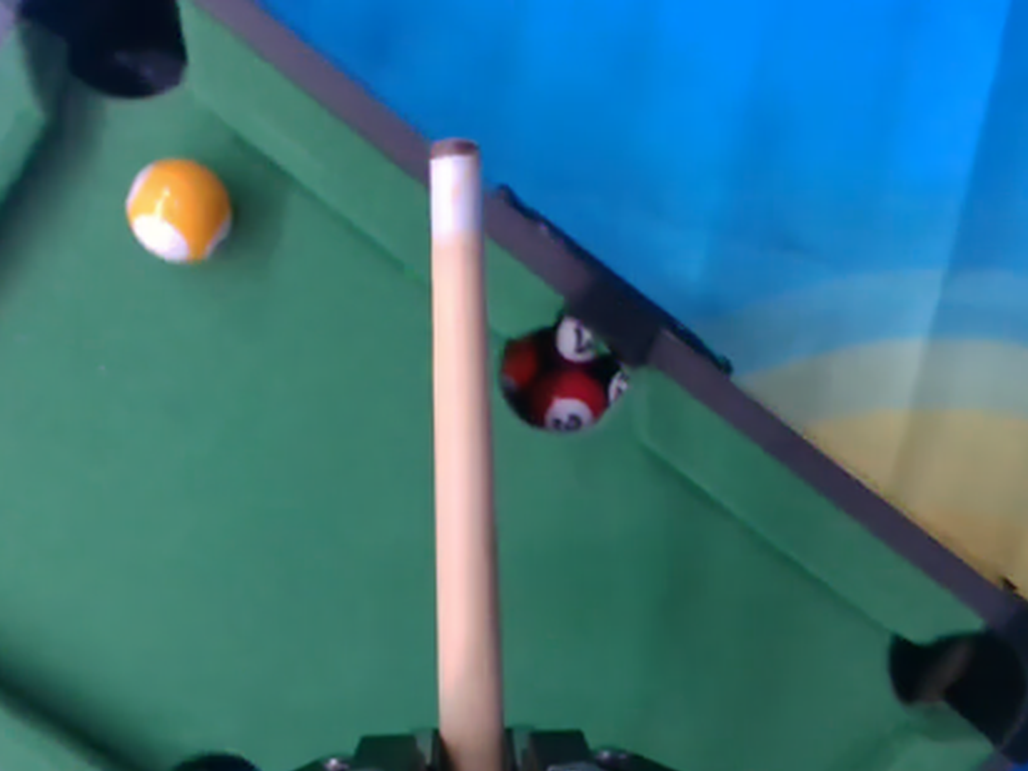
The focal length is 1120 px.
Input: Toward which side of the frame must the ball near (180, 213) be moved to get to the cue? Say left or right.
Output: right
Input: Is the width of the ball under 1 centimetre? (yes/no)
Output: No
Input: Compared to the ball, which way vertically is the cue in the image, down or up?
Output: down
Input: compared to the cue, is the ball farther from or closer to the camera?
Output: farther
